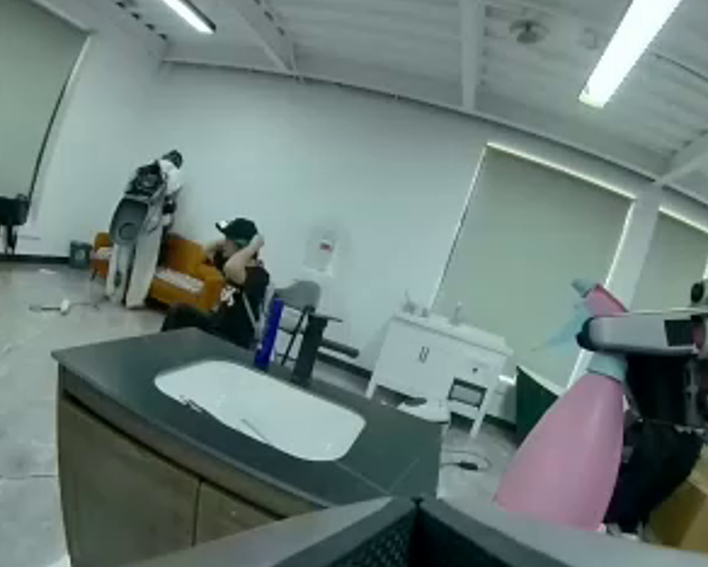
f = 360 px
What's the z-distance of pixel 507,102 from the camera?
Answer:
About 3.10 metres.
So how far away from us is pixel 270,100 in this picture?
Answer:
Maybe 4.01 metres.
Say how far pixel 483,129 is from pixel 156,357.
Answer:
~3.46 metres
Pixel 238,81 — depth?
Answer:
Roughly 4.16 metres from the viewpoint.
Please report the distance between the lens and pixel 280,476.
Answer:
Maybe 0.56 metres.
Looking at this photo, is pixel 340,253 or pixel 156,357 farther from where the picture was taken?
Answer:
Pixel 340,253, I'd say.
Taking 6 metres as the threshold, is pixel 483,129 beyond it from the camera? Yes or no?
Answer:
No.
What's the as-the-crow-flies distance from pixel 340,253 to pixel 280,476?
Answer:
It comes to 3.21 metres.
